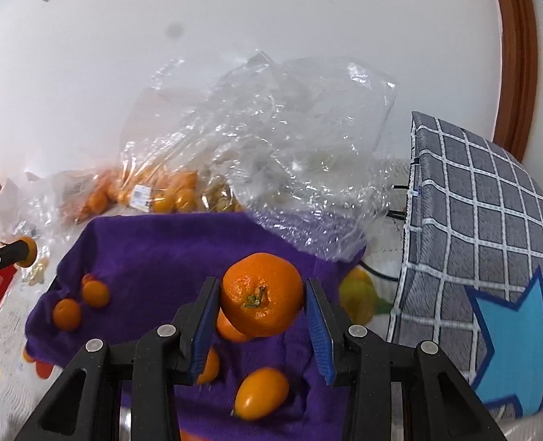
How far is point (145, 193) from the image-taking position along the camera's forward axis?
343mm

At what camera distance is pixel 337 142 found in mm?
212

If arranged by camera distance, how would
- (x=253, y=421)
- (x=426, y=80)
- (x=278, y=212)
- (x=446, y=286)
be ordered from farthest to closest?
(x=426, y=80) → (x=278, y=212) → (x=446, y=286) → (x=253, y=421)

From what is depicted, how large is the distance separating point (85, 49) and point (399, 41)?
53.6 centimetres

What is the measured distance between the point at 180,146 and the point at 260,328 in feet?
1.050

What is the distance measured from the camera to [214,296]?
0.103 m

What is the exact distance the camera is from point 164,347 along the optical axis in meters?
0.067

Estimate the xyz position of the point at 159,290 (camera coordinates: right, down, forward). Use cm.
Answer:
(-11.9, 7.5, 23.7)

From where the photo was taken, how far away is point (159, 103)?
0.310 metres

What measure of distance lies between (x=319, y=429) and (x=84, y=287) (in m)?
0.268

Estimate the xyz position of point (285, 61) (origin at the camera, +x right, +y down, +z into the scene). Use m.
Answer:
(0.022, -0.233, 0.308)

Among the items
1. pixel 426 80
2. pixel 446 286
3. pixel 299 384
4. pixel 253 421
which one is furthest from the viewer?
pixel 426 80

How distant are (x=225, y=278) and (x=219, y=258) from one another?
0.500 feet

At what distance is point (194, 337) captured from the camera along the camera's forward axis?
74 mm

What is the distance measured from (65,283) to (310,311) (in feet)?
1.031

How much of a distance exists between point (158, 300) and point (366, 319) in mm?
205

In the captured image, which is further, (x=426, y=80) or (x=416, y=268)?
(x=426, y=80)

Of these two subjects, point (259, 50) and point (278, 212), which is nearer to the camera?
point (278, 212)

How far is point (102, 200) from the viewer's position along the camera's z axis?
37.8 centimetres

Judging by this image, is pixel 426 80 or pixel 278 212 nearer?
pixel 278 212

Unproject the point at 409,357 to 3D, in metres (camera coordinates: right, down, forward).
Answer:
(0.049, 0.048, 0.066)

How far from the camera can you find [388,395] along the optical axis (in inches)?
1.88

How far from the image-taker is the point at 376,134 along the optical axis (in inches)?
7.09
